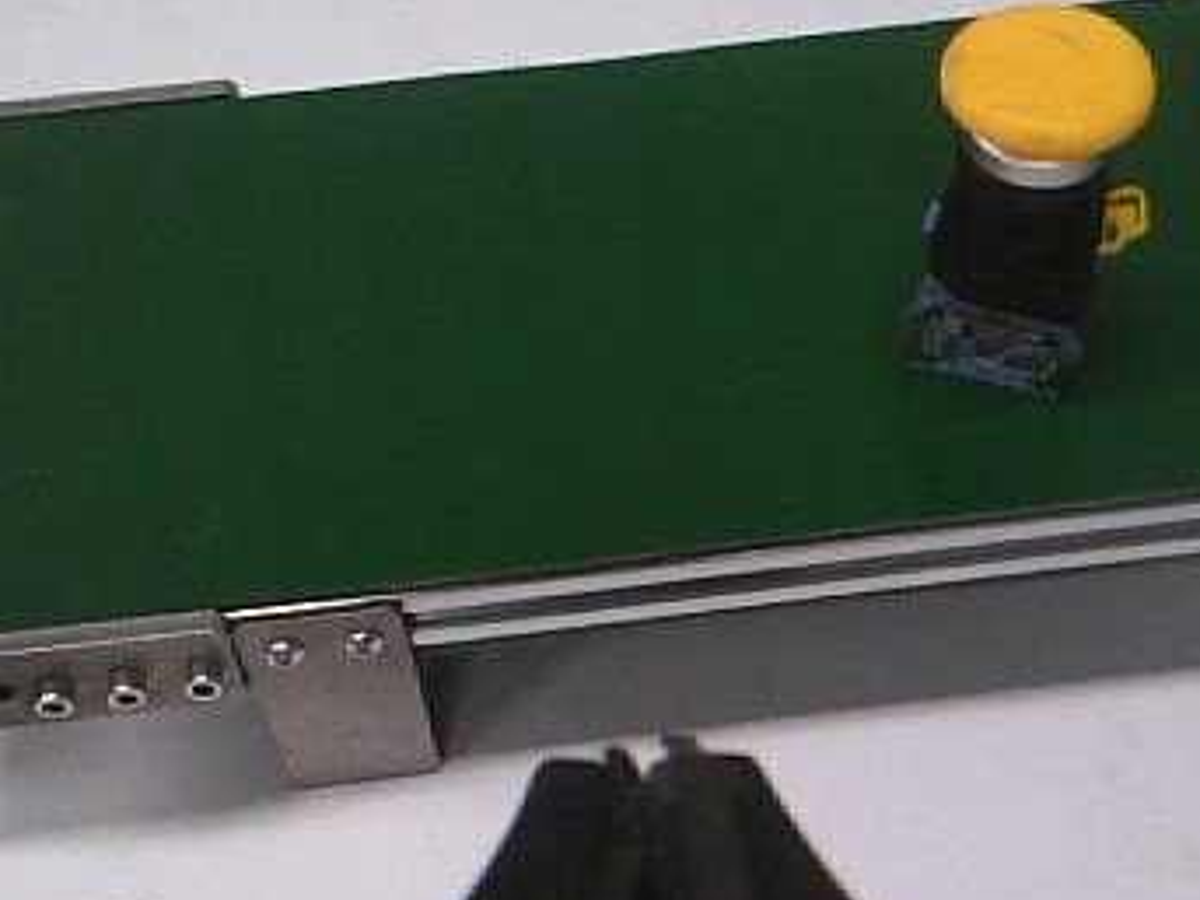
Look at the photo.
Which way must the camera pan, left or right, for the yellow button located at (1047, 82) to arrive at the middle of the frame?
right
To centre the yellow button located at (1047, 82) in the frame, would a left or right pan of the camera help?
right
